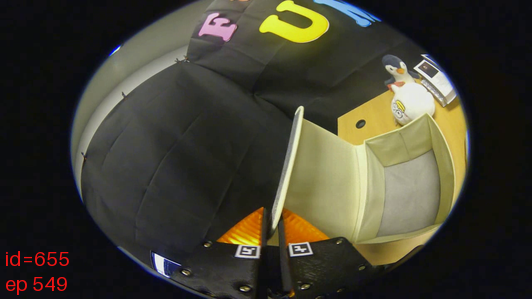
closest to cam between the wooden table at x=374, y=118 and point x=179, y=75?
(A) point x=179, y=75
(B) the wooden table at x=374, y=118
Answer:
B
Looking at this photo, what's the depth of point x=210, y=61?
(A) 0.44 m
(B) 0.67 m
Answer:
B
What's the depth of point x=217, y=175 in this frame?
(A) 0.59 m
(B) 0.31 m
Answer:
A
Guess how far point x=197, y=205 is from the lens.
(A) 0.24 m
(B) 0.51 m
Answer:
B
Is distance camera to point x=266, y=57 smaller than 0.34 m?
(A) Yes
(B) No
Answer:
B
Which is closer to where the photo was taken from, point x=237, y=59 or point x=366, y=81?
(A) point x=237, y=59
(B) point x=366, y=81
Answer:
B
